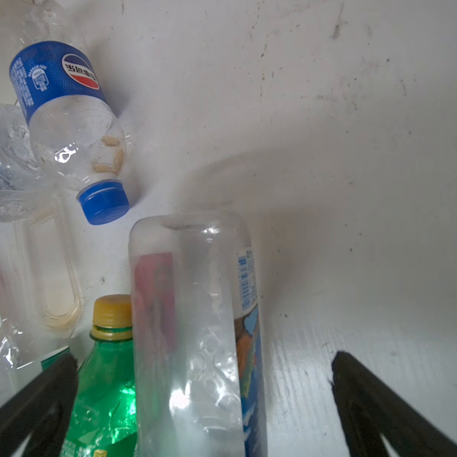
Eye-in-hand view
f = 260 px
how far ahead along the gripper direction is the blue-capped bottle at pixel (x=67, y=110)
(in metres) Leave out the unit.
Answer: 0.115
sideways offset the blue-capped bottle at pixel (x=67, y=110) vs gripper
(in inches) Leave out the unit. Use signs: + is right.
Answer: -3.5
